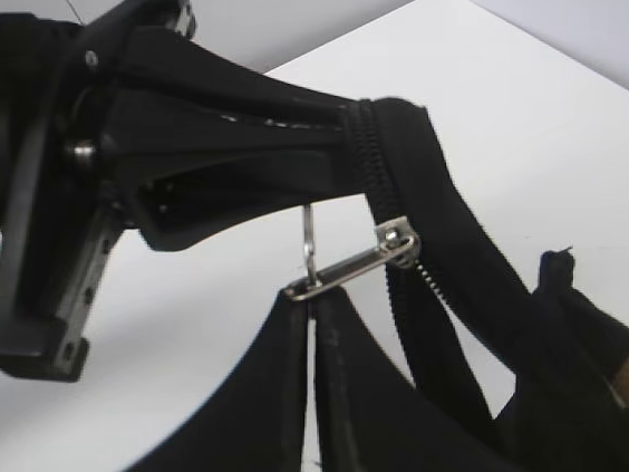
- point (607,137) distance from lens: 42.1 cm.
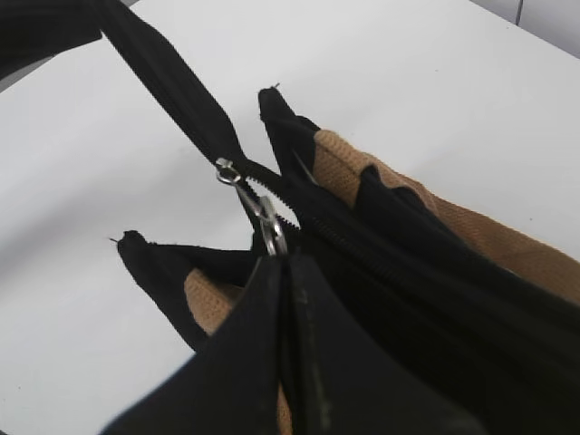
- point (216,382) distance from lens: 6.6 cm.
